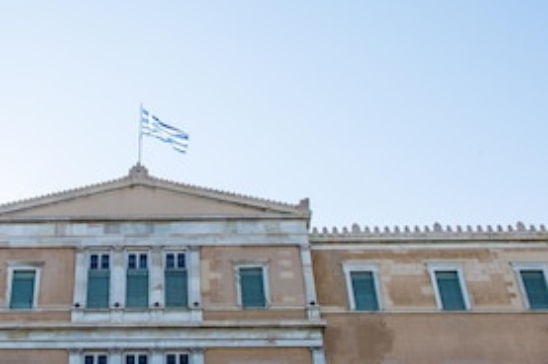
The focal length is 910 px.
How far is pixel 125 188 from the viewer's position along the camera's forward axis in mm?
34768

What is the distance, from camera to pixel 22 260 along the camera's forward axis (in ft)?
108

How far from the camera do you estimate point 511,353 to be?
33.2m

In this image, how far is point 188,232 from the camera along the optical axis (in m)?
34.1

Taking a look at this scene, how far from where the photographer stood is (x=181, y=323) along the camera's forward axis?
1242 inches

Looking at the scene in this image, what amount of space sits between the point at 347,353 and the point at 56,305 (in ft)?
33.9

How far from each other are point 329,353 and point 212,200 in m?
7.19

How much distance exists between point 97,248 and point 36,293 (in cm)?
283

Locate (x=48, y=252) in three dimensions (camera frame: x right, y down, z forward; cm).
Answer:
(-836, 263, 3316)

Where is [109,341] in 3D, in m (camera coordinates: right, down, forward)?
(-5.63, 5.49, 30.95)

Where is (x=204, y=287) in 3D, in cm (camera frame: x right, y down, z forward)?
(-251, 382, 3288)

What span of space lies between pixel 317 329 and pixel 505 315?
6.98 m

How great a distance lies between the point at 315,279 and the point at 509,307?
693 cm

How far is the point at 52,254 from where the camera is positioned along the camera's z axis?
109ft

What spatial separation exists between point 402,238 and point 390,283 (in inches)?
79.3

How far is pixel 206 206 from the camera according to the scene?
3485cm

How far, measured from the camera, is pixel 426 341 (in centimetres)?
3317

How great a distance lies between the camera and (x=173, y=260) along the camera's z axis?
3355cm
